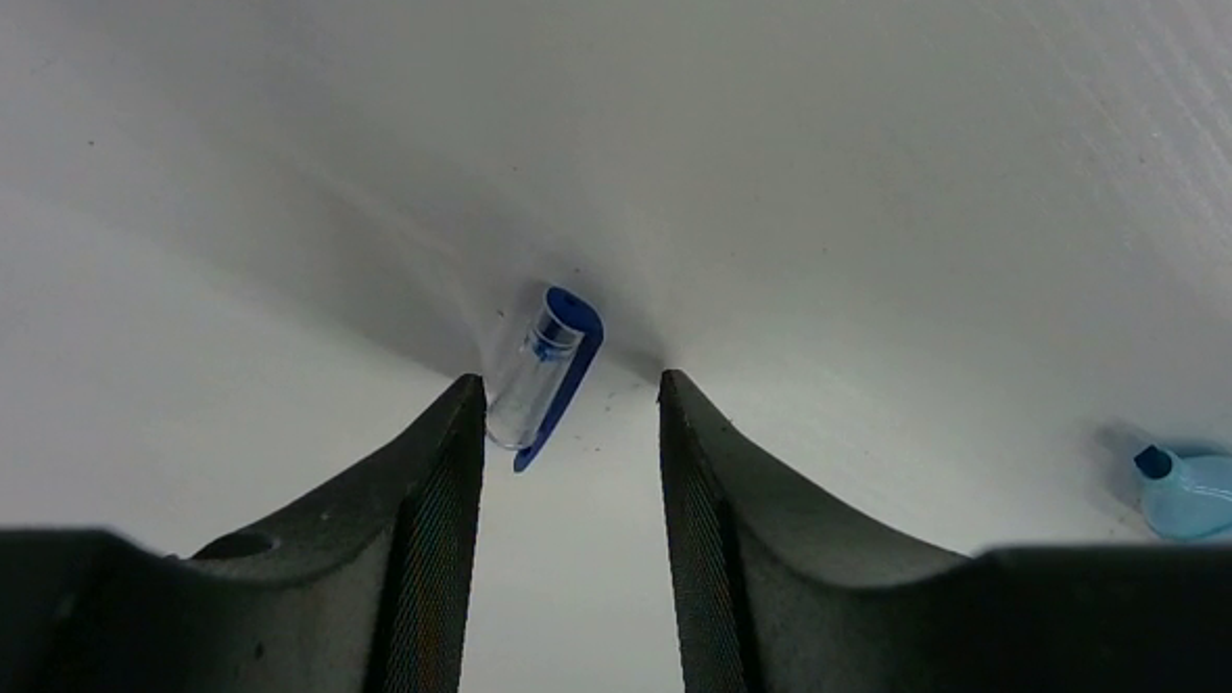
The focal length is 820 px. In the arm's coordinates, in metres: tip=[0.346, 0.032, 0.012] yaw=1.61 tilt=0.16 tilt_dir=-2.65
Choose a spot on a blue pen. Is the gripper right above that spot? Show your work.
Blue pen: pixel (566, 335)
Spot straight below the gripper: (567, 378)
Gap right in the picture ≈ 0.001 m
Gap up in the picture ≈ 0.013 m
Picture right, in the arm's axes = (cos(yaw), sin(yaw)) = (cos(1.61), sin(1.61)) = (-0.039, 0.999)
Picture up, in the arm's axes = (-sin(yaw), cos(yaw)) = (-0.999, -0.039)
Move = gap right × picture right + gap up × picture up = 0.001 × (-0.039, 0.999) + 0.013 × (-0.999, -0.039) = (-0.013, 0.000) m
Goal = tip + move = (0.346, 0.032) + (-0.013, 0.000) = (0.333, 0.032) m
Distance to move = √((-0.013)² + 0.000²) = 0.013 m
Lined up (within 0.02 m)? 0.013 < 0.02, so yes
